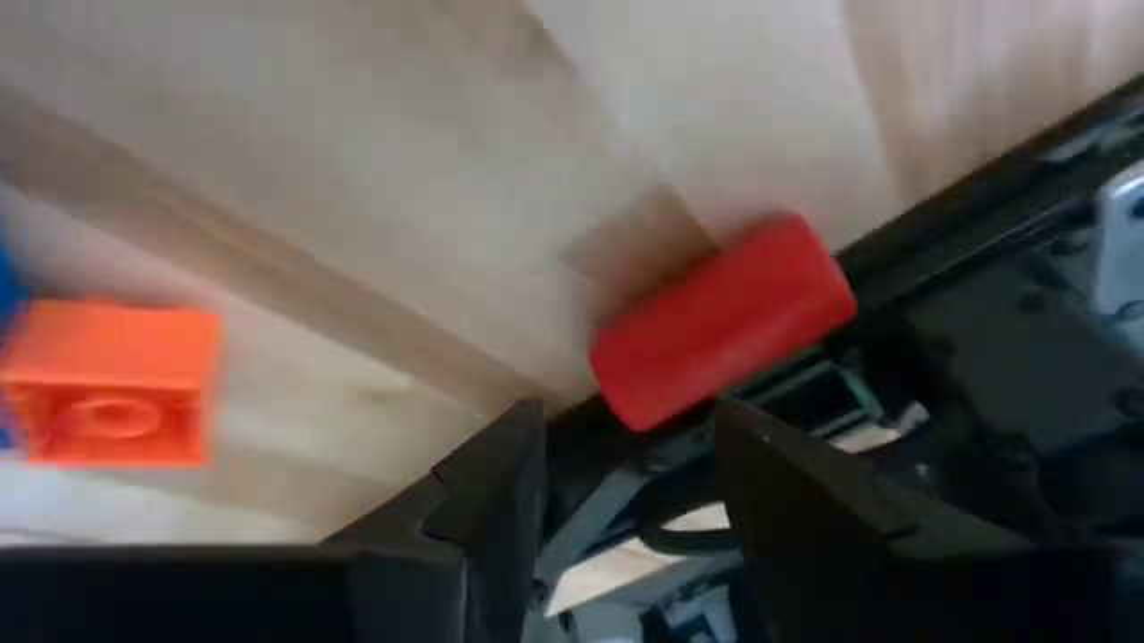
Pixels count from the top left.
Q: Does the orange block at 108,384 lie within pixel columns 0 to width / 2?
A: Yes
Q: A person faces the camera. To push the orange block at 108,384 toward the red block at 715,322, which way should they slide it, their left or right?
A: Left
